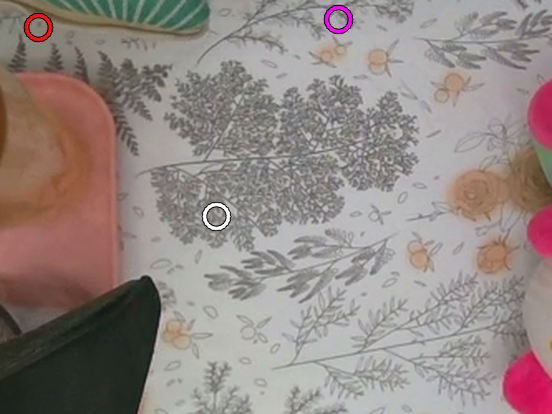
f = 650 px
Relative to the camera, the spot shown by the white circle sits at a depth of 37.9 centimeters.
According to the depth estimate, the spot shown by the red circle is 38.4 centimeters from the camera.
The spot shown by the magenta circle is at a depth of 38.2 centimeters.
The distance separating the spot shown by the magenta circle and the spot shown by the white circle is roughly 13.5 centimeters.
